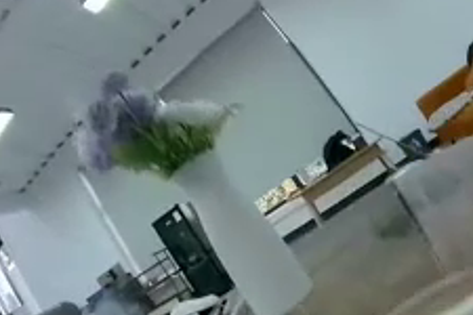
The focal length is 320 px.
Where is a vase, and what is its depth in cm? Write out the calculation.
Position in the image: (259, 261)
Edge pixels: (193, 163), (289, 308)
Size in pixels = √((289 - 193)² + (308 - 163)²) = 174 px
Real size ≈ 22.2 cm
Distance from the camera = focal length · real size / size in pixels = 320 · 22.2 / 174 = 40.8 cm
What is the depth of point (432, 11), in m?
2.117
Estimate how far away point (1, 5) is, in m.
1.827
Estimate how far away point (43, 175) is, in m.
4.430
